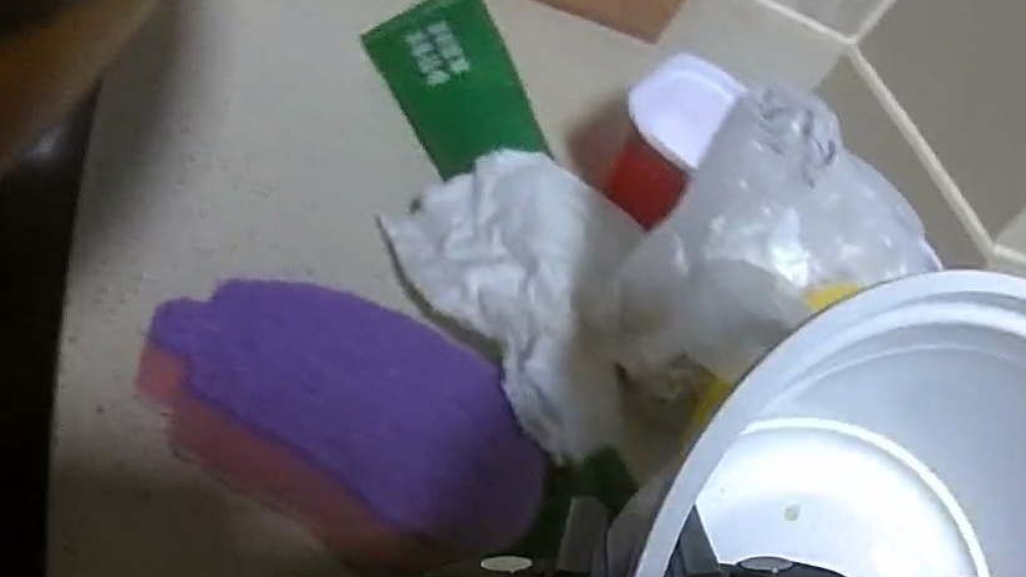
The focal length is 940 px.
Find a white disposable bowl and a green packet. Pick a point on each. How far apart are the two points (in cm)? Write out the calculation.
White disposable bowl: pixel (931, 448), depth: about 19.9 cm
Green packet: pixel (450, 86), depth: about 37.5 cm
Gap in the image plane: about 18.5 cm
Depth gap = 37.5 - 19.9 = 17.6 cm
Total distance = sqrt(gap in the image plane^2 + depth gap^2) = sqrt(18.5^2 + 17.6^2) = 25.5 cm
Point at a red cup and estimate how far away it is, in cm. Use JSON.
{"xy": [655, 147], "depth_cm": 37.2}
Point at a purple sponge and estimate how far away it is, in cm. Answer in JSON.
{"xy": [345, 410], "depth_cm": 23.3}
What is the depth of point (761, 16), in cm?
58.4
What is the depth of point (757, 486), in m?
0.189
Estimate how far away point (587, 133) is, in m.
0.459
